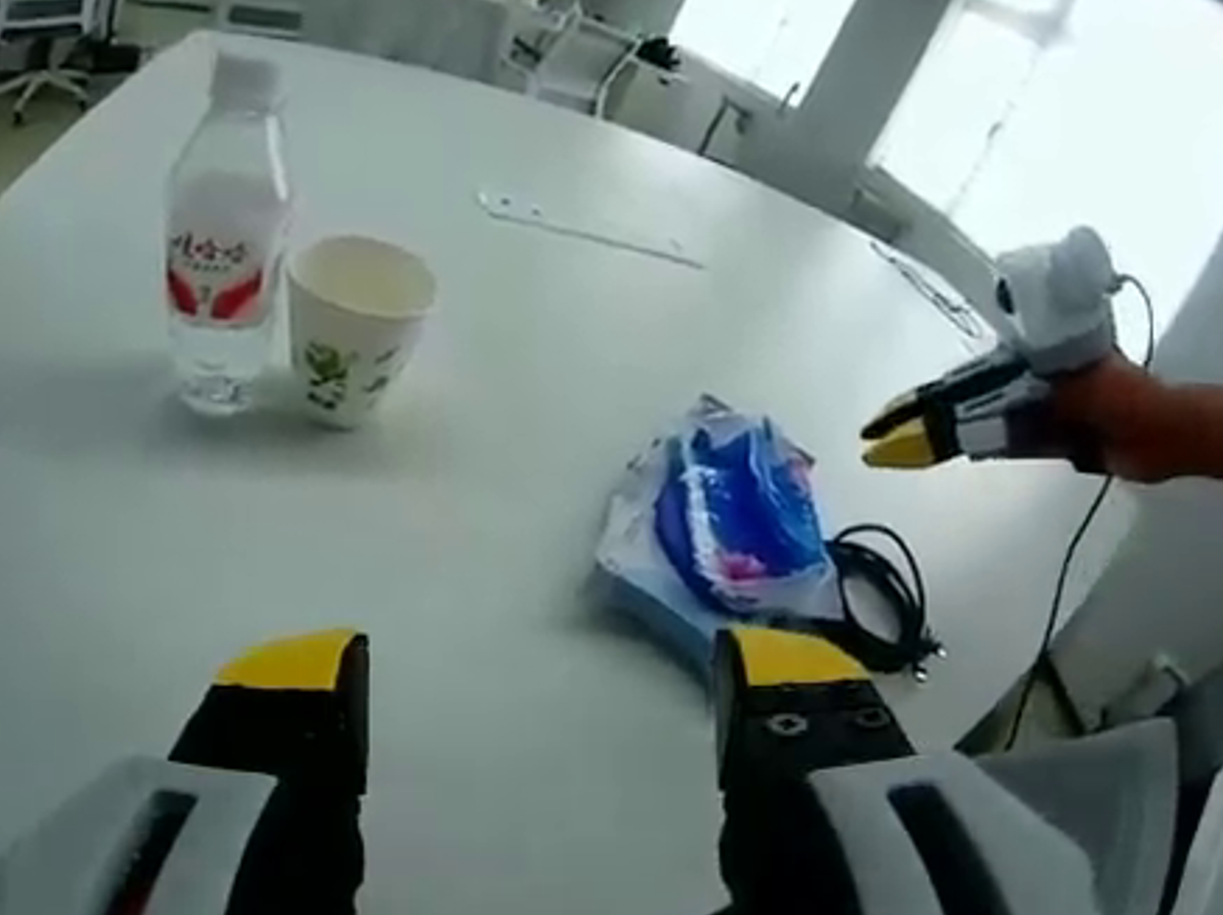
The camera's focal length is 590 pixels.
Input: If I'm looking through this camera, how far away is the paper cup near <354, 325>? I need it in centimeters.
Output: approx. 25 centimeters
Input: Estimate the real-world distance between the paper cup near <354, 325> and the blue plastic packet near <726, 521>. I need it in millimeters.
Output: approx. 230 millimeters
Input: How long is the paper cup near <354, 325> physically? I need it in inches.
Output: approx. 4 inches
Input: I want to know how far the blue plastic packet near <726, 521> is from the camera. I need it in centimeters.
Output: approx. 33 centimeters
